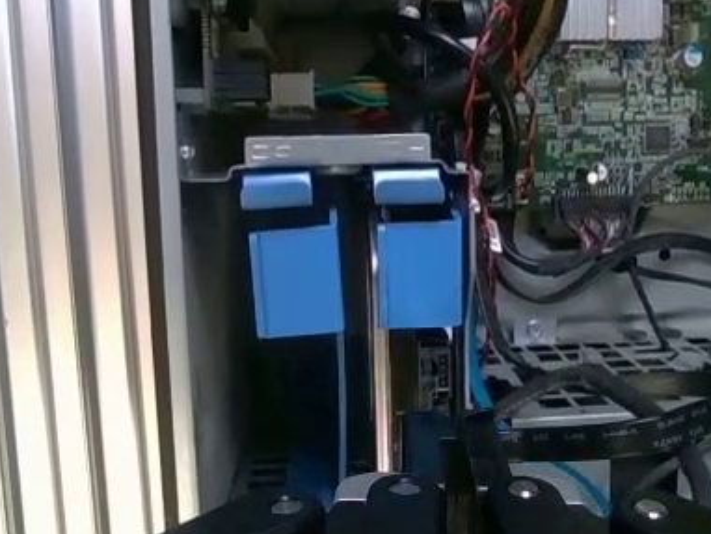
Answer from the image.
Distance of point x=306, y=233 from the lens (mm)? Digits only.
177
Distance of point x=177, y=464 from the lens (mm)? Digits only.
172
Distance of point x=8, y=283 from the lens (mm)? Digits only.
325
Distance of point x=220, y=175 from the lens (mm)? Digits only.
176
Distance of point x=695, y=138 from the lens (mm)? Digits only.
313
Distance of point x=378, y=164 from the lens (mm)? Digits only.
176
